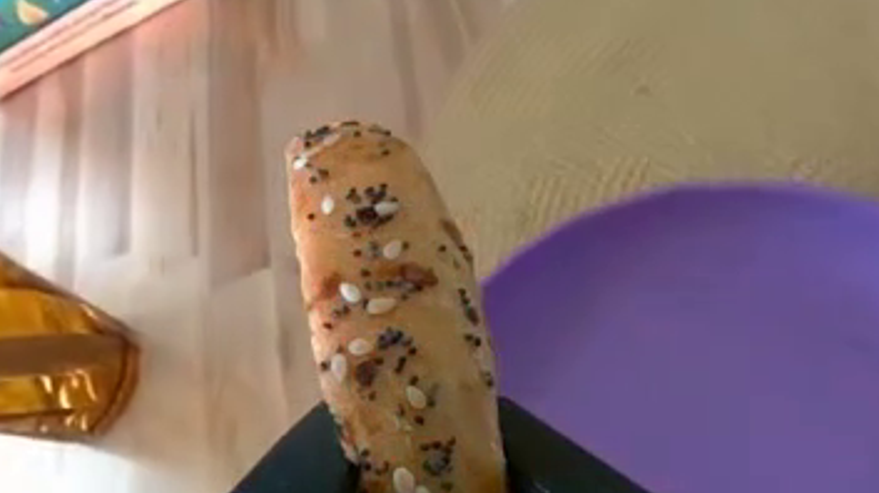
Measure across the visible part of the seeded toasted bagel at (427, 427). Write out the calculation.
Real span ≈ 1.8 cm
Edges: (336, 440), (497, 418)
Span in the image = √((497 − 336)² + (440 − 418)²) = 162 px
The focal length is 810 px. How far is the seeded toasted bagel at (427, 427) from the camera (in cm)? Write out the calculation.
Distance from the camera = focal length × real span ÷ span in the image = 810 × 1.8 ÷ 162 = 9.0 cm
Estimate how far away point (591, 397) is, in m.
0.27
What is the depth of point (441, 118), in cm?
35.1
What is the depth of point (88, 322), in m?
0.38
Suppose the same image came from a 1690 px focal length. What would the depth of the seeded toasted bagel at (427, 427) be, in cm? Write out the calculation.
Distance from the camera = focal length × real span ÷ span in the image = 1690 × 1.8 ÷ 162 = 18.8 cm
